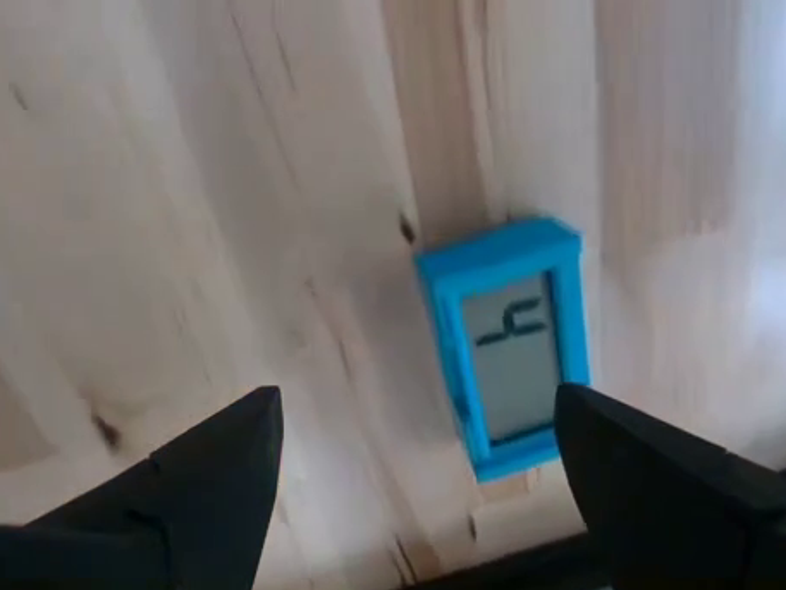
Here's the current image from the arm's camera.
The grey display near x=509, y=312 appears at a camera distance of 0.128 metres.
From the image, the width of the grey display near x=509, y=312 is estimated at 0.021 metres.
